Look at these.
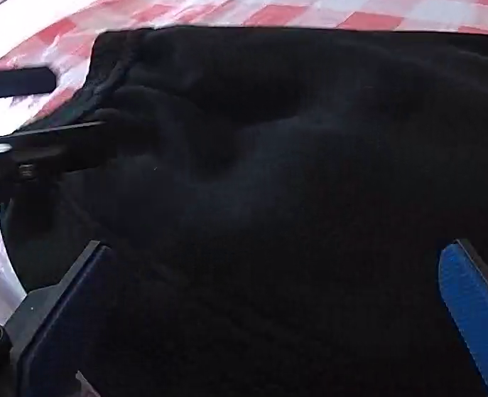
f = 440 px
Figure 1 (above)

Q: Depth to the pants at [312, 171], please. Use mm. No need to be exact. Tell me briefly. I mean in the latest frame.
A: 179 millimeters.
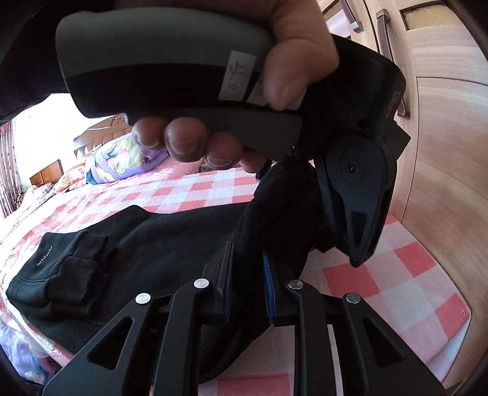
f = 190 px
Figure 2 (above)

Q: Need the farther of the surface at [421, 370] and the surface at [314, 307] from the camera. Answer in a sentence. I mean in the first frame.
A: The surface at [314, 307] is more distant.
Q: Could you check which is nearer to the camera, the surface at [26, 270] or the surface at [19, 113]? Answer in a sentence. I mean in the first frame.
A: The surface at [26, 270] is nearer the lens.
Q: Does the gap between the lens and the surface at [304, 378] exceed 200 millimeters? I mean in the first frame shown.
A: no
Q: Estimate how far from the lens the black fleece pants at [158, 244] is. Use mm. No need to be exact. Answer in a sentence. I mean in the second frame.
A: The camera is 252 millimeters from the black fleece pants at [158, 244].
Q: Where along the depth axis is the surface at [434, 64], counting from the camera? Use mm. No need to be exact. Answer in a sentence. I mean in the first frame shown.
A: The surface at [434, 64] sits about 211 millimeters away.
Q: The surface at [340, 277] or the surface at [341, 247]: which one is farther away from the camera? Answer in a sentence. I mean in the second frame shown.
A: The surface at [340, 277] is further away.
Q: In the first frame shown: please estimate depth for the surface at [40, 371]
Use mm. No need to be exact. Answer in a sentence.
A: The surface at [40, 371] sits about 71 millimeters away.
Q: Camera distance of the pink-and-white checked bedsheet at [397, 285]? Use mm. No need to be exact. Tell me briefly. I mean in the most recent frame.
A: About 148 millimeters.
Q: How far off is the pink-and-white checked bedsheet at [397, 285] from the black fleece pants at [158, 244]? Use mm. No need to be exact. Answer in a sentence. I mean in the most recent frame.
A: It comes to 323 millimeters.
